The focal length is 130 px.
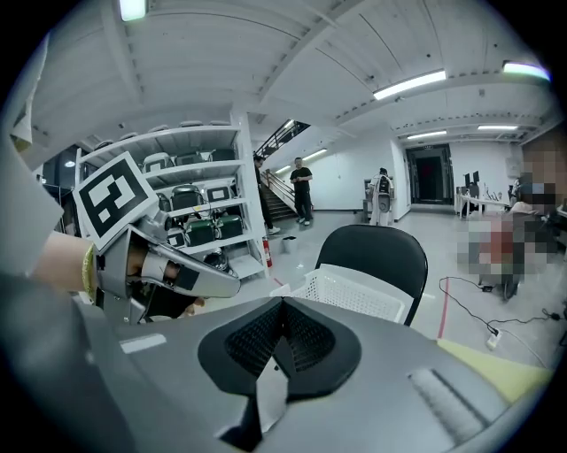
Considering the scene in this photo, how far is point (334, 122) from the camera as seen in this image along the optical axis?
8.994 ft

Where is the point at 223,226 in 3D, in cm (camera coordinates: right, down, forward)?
(-65.3, -4.9, 138.9)

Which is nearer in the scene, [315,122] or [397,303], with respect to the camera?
[397,303]

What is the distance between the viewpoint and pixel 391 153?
2.766 m

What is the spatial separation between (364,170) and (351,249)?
4.188m

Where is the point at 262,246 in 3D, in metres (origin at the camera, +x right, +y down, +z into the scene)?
(-0.251, 0.189, 1.579)

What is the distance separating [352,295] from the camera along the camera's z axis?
0.426 m

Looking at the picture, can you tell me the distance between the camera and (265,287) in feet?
4.885

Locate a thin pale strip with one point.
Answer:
[263, 393]

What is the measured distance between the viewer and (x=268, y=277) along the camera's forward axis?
1678 mm

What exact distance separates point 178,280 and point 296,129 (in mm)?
5471

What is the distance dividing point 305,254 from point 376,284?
6.030 feet

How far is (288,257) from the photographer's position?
2189 mm

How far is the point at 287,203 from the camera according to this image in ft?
17.196

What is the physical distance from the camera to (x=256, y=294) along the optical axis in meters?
1.376

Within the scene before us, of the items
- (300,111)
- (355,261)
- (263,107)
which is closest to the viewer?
(355,261)

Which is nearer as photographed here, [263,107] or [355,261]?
[355,261]

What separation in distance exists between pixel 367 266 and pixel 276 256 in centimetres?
193.3
